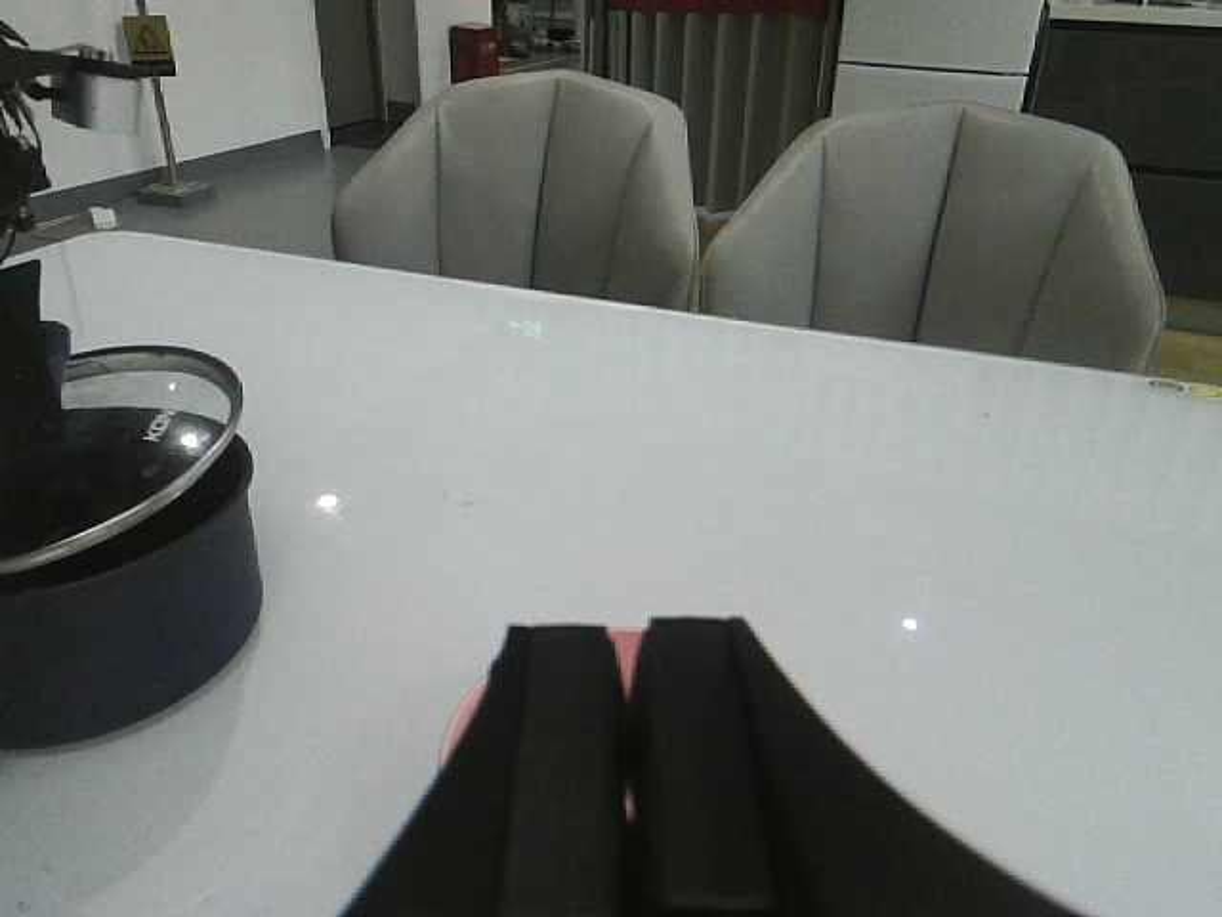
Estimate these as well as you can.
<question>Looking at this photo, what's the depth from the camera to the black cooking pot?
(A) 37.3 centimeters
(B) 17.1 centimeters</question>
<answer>A</answer>
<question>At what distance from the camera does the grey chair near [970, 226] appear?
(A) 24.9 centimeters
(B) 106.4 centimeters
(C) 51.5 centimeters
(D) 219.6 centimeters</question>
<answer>B</answer>
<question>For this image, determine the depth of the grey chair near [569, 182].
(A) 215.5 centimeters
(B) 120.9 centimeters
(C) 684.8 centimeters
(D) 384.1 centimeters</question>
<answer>B</answer>
